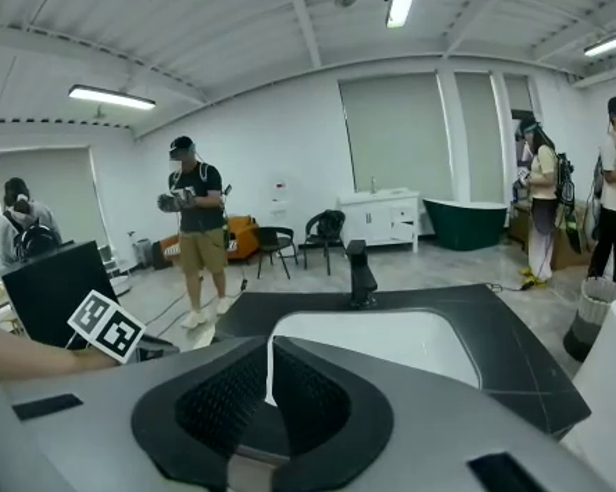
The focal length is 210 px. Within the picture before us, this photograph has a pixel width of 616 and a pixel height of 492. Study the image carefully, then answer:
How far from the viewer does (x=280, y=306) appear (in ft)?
2.139

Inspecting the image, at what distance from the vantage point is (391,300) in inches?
24.09

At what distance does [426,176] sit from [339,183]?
1.377 m

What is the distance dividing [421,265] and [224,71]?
3.662 m

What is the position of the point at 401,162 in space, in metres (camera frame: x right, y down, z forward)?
(1.443, -1.232, 2.971)

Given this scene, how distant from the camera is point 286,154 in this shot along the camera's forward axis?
3.034m

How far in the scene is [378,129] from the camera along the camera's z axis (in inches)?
112.15

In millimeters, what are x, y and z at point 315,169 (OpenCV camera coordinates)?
(132, -1150, 3070)

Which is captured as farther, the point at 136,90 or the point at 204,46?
the point at 136,90

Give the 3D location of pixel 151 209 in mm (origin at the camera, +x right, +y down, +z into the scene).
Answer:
(-3221, -724, 3609)

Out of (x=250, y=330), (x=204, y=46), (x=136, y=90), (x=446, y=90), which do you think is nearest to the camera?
(x=250, y=330)

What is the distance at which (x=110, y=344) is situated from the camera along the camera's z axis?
20.3 centimetres

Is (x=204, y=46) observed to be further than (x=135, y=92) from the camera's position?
No

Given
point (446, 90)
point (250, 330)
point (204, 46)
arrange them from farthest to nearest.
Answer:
point (446, 90)
point (204, 46)
point (250, 330)

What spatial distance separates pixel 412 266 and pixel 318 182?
5.813ft

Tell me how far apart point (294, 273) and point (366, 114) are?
2539 mm

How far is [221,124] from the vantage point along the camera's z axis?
295.7 centimetres

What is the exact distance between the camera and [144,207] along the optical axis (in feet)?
11.847

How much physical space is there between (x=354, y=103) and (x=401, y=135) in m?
0.849

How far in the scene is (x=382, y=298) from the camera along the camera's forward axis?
0.626 m

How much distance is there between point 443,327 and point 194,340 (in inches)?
70.58

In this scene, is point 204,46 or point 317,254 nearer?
point 204,46

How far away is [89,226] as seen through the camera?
253.5 cm
